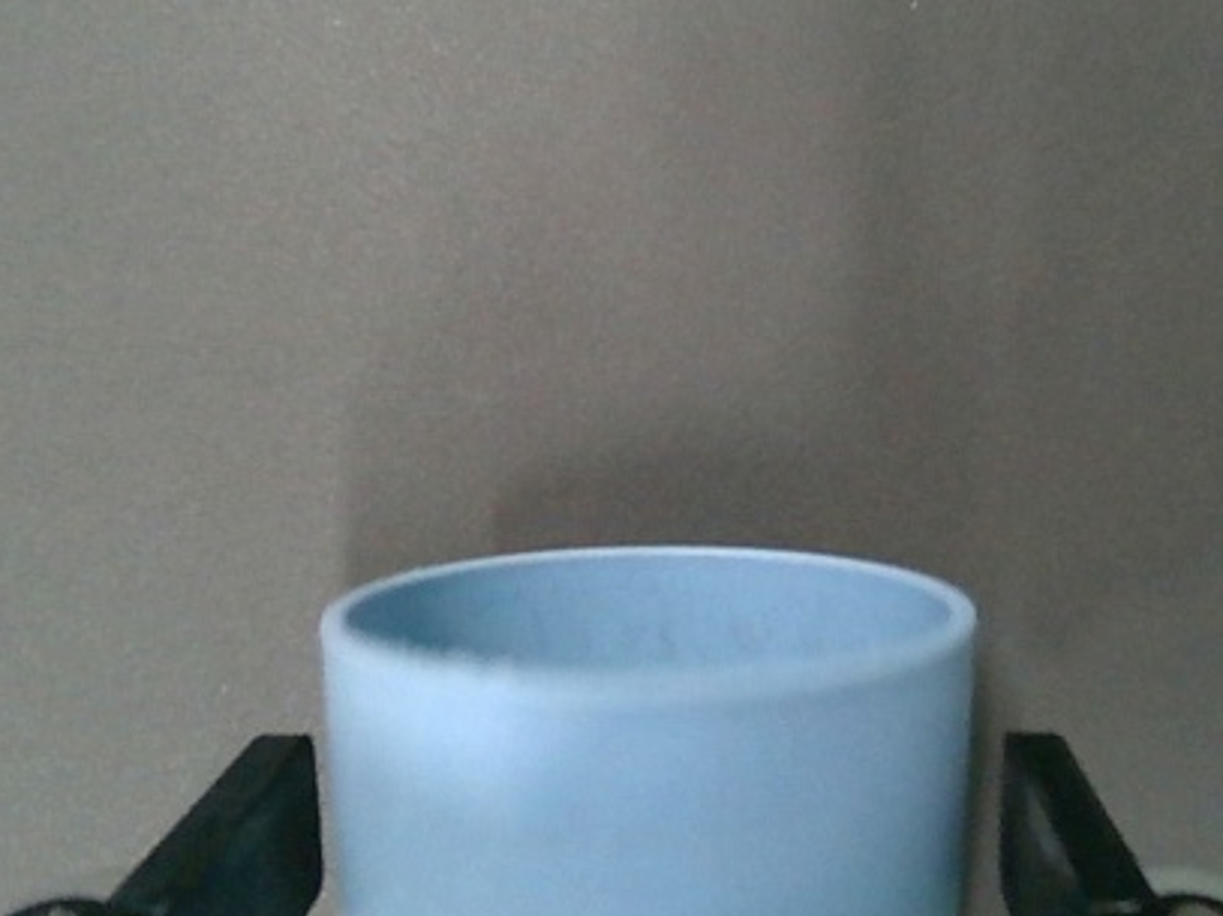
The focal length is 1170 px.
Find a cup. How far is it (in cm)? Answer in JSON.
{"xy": [650, 782], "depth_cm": 12.1}
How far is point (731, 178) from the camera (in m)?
0.188
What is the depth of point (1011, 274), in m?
0.187
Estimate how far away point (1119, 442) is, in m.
0.184
